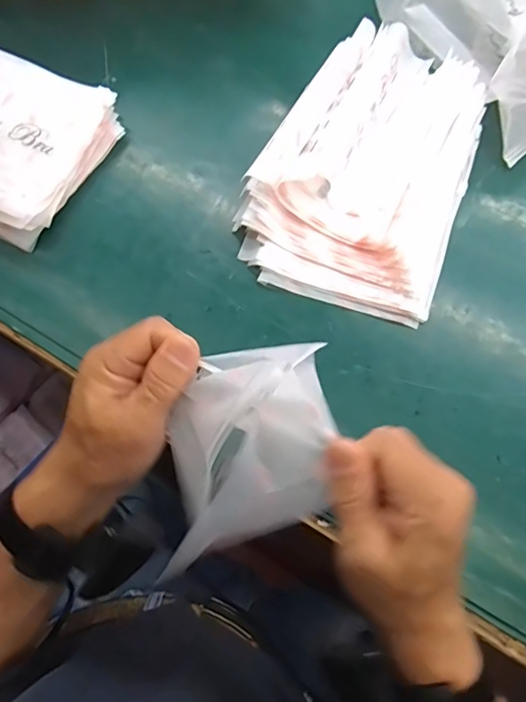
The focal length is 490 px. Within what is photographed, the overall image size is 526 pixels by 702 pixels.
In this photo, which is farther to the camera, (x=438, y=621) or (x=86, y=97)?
(x=86, y=97)

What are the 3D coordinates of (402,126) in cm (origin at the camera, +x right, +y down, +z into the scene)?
(13.6, -21.7, 47.6)

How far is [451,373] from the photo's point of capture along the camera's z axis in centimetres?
40.8

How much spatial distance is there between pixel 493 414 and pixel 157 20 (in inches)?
21.17

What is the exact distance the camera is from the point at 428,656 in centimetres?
25.8

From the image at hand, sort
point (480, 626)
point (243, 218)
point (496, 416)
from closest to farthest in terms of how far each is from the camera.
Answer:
point (480, 626) → point (496, 416) → point (243, 218)

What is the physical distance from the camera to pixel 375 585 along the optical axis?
0.818 ft

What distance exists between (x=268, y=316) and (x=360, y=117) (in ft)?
0.654

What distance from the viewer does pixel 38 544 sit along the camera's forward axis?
0.302 meters

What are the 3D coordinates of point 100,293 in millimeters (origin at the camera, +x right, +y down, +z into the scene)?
(-145, -51, 441)

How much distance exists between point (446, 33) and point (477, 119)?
0.377 ft

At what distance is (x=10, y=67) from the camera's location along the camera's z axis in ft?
1.617

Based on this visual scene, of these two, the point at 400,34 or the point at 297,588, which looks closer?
the point at 400,34

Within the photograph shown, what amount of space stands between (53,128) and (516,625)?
56.8 cm

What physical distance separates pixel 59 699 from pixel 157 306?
0.283m

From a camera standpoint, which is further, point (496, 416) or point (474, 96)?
point (474, 96)

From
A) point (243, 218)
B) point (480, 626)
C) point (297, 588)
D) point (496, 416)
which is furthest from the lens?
point (297, 588)

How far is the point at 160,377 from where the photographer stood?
0.922 feet

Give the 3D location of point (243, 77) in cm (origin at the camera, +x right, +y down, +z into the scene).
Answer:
(-2.2, -30.9, 55.7)

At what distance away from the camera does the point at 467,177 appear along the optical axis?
1.491ft

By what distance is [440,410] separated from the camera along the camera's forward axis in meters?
0.398

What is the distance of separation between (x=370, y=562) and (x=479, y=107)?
16.01 inches

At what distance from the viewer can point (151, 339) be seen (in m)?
0.288
